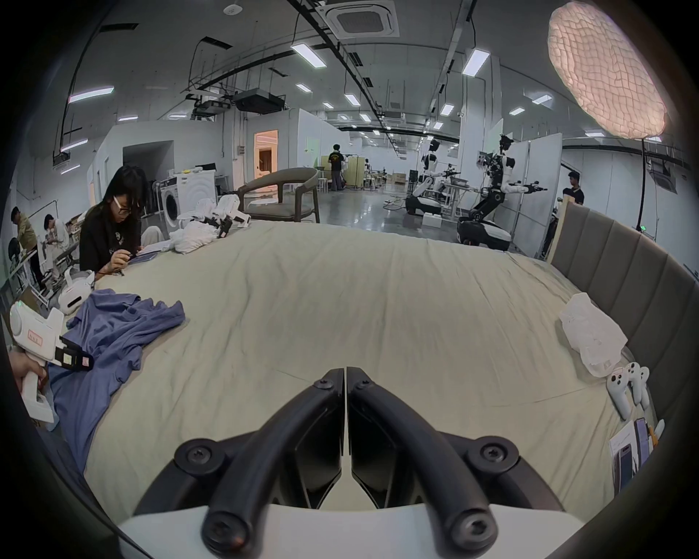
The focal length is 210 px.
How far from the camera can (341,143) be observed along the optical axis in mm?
6333

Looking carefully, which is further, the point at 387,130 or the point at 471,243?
the point at 387,130

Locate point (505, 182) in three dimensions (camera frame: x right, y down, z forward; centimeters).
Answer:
(176.2, -110.0, 174.1)

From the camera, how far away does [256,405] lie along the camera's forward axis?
21.7 centimetres

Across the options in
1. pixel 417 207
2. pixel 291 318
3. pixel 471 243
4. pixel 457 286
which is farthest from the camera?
pixel 417 207

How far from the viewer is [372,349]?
32.1cm

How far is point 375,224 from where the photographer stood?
3.09 m

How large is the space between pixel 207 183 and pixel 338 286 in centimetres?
263.1

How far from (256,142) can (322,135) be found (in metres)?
2.38

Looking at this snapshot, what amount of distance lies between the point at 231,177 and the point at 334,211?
4.93 m

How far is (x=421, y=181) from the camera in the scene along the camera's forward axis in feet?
12.23

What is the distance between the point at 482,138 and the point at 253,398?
251.12 inches

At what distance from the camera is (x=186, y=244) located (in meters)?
0.62

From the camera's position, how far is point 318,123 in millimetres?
6033

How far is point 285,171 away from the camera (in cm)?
163.9

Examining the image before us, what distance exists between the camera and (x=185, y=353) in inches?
10.33

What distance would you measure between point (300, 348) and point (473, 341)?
1.029 ft

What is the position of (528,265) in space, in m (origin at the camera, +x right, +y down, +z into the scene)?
(0.788, -0.062, 0.690)

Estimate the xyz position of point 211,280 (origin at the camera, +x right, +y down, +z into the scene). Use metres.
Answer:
(-0.365, 0.001, 0.470)

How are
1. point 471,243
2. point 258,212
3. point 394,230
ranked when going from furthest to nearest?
1. point 394,230
2. point 471,243
3. point 258,212

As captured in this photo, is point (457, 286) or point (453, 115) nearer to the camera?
point (457, 286)

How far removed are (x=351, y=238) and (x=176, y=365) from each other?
2.280ft

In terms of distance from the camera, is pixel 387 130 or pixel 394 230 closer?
pixel 394 230
